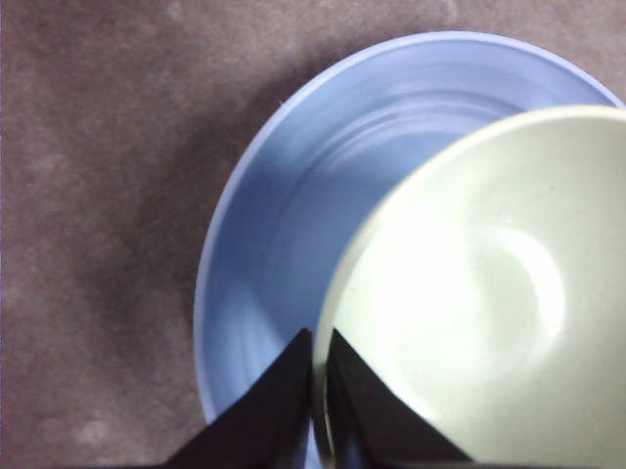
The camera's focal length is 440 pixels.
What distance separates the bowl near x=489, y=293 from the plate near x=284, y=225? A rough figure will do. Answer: 79 mm
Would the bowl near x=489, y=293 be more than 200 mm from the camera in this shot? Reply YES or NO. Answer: NO
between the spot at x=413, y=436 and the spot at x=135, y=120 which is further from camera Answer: the spot at x=135, y=120
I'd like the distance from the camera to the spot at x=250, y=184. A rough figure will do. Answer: 143 mm
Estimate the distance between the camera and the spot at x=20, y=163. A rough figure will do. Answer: 148 mm
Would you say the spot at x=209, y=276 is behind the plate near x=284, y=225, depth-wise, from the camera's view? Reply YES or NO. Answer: NO
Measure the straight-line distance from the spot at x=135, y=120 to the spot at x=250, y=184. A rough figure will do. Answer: 52 mm
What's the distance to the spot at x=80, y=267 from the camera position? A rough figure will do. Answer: 150 mm
